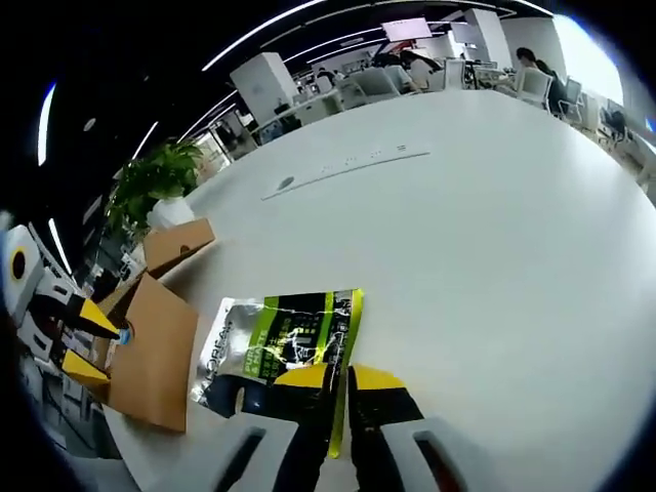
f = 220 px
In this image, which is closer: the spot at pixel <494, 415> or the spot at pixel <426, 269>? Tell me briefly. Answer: It's the spot at pixel <494, 415>.
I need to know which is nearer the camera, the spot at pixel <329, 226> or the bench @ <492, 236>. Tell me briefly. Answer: The bench @ <492, 236> is nearer the lens.
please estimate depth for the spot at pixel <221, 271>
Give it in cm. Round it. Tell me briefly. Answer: I'd estimate 27 cm.
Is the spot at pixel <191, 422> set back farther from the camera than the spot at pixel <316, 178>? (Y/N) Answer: N.
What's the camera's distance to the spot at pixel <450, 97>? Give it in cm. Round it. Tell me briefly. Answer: 47 cm.
